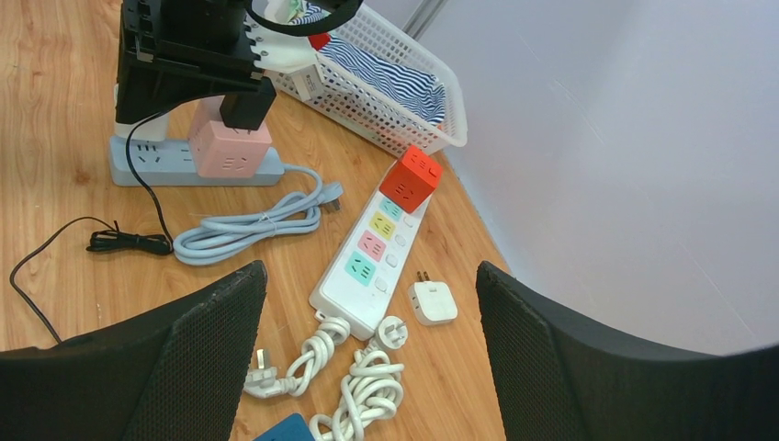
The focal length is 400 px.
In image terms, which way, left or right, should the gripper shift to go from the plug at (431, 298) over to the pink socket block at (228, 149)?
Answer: left
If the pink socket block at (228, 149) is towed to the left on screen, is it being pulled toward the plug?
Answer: no
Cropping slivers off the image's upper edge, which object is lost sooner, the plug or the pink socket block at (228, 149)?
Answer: the pink socket block
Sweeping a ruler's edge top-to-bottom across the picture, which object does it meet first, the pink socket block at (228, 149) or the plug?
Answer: the pink socket block
